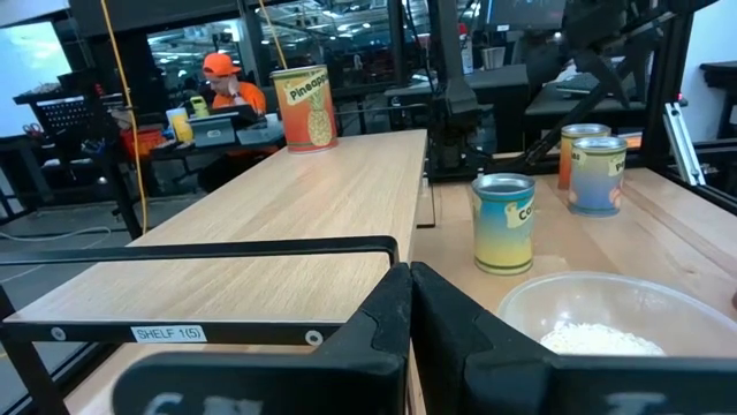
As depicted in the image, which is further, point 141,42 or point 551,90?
point 141,42

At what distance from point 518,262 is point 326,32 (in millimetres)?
3367

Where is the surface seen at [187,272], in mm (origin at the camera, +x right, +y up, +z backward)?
(-99, -33, -198)

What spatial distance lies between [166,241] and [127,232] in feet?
10.441

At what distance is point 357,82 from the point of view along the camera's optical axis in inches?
134.51

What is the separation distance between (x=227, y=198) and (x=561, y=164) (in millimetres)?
577

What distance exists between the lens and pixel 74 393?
34.0 cm

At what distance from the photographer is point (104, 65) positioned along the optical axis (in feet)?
10.277

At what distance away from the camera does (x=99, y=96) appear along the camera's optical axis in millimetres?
1802

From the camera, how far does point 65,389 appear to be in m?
0.339

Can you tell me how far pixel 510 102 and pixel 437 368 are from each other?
1120 millimetres

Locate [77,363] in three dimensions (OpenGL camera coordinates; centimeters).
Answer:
(-28.5, -14.8, -35.7)

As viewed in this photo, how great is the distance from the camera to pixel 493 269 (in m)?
0.429

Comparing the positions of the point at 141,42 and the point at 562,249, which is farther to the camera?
the point at 141,42

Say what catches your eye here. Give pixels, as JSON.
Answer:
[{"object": "orange cap", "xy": [218, 61]}]

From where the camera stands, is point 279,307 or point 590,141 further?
point 590,141

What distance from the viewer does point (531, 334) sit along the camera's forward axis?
30.8 cm

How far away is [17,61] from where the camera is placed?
10.326 ft
